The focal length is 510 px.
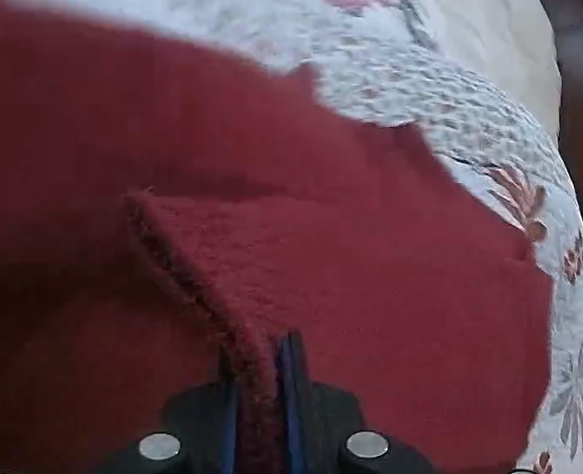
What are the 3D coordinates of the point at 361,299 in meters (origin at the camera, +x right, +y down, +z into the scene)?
(0.031, 0.028, 0.225)

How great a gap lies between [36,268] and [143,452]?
84mm

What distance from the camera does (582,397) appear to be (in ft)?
2.217

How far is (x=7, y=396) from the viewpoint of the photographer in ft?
0.430

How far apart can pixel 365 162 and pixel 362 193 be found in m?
0.035

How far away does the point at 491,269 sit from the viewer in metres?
0.332

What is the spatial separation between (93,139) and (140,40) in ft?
0.164

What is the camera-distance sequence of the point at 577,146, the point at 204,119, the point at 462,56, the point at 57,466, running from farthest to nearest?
the point at 577,146
the point at 462,56
the point at 204,119
the point at 57,466

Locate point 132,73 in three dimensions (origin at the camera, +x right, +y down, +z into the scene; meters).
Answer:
(-0.058, -0.060, 0.172)

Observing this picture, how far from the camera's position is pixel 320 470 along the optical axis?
79 millimetres

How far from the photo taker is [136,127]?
0.553ft

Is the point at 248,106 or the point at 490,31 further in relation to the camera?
the point at 490,31

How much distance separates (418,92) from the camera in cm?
50.8

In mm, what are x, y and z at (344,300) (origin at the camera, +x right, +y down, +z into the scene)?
(23, 27, 218)

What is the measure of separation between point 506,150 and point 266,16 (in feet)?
1.049

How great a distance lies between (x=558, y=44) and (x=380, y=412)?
4.578 ft

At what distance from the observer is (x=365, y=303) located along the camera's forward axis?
227 millimetres

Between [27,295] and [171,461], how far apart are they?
3.43 inches

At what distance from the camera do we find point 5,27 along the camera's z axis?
0.140m

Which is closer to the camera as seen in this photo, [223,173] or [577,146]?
[223,173]

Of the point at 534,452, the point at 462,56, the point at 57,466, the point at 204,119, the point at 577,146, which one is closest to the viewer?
the point at 57,466

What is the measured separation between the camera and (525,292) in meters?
0.365

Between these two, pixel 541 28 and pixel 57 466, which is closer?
pixel 57 466
